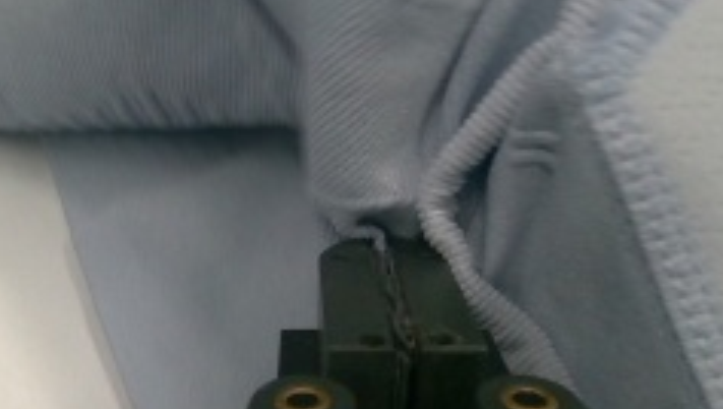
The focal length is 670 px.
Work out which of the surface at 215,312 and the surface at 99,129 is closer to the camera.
The surface at 215,312.
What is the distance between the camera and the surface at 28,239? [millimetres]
137 mm.
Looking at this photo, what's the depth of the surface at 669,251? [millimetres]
79 mm.
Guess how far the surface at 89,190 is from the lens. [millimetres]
145 mm.
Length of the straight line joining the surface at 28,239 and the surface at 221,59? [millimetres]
56 mm.
